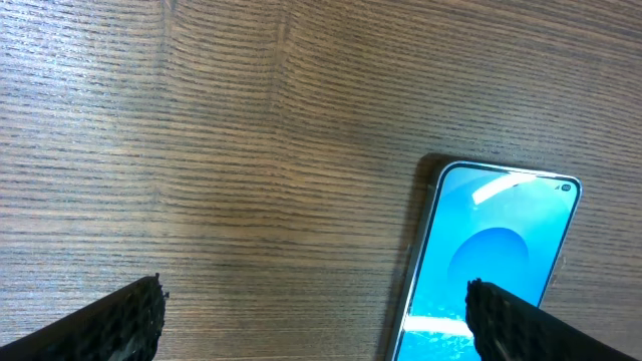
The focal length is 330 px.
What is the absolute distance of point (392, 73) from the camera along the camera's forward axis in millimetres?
122

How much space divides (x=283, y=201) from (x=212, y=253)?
34 millimetres

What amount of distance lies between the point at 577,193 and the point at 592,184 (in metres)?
0.022

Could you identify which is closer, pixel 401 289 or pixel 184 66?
pixel 184 66

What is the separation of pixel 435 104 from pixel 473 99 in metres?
0.017

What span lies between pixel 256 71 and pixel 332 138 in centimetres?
3.6

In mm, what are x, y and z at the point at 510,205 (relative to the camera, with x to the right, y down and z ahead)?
(80, 10, 138)

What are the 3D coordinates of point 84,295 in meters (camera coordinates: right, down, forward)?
(-0.089, 0.042, 0.120)

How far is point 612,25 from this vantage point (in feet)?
0.445

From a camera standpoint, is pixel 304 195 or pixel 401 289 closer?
pixel 304 195

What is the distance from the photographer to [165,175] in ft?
0.378

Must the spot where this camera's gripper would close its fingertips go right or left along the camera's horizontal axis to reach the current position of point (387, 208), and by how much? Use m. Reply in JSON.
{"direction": "right", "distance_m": 0.028}

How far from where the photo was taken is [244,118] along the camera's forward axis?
0.380 feet

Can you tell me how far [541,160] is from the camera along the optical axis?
0.477ft

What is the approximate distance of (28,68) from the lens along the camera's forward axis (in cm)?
9.9

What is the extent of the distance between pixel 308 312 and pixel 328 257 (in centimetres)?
2.7

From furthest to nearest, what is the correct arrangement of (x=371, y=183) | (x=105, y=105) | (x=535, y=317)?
(x=371, y=183) > (x=105, y=105) > (x=535, y=317)

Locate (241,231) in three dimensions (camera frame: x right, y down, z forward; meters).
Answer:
(-0.031, 0.019, 0.126)

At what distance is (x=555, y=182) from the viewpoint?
0.139 metres

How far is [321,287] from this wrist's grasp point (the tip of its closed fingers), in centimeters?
4.5

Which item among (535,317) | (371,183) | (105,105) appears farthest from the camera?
(371,183)

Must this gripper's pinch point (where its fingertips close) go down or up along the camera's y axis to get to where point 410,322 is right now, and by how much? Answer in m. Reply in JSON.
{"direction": "down", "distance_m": 0.030}

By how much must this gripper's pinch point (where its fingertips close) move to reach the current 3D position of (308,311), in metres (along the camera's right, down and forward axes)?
(-0.005, 0.023, 0.046)

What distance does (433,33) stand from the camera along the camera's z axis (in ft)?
0.399

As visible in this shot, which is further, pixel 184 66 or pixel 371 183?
pixel 371 183

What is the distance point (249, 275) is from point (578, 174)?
0.157 metres

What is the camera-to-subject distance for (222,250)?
12.6 centimetres
